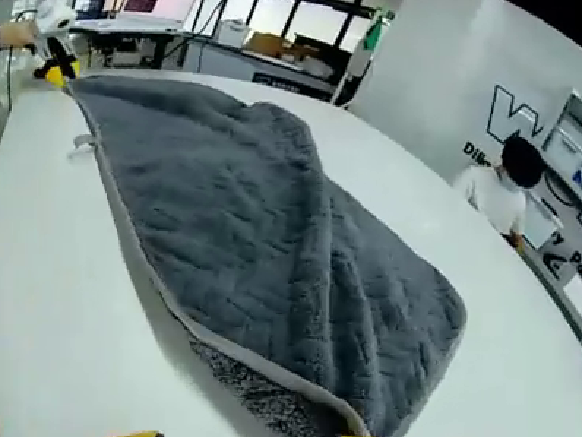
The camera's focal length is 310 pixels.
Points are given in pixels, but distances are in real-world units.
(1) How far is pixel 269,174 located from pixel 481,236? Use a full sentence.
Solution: Pixel 269,174 and pixel 481,236 are 64.1 centimeters apart.
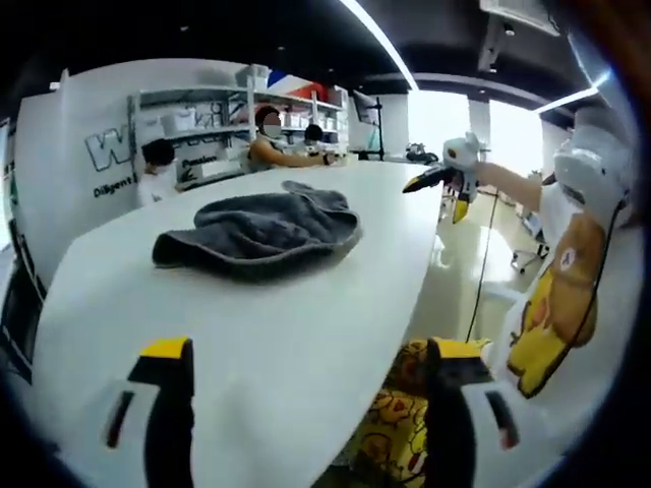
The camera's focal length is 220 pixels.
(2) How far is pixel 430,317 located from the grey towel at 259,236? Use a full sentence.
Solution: Pixel 430,317 and the grey towel at 259,236 are 136.1 centimeters apart.
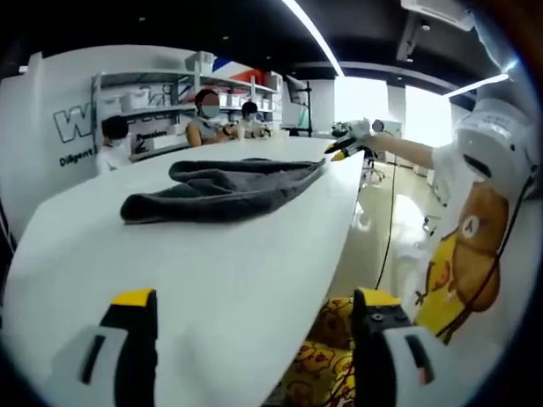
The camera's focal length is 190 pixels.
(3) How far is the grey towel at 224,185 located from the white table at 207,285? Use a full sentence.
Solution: The grey towel at 224,185 and the white table at 207,285 are 19.9 centimeters apart.
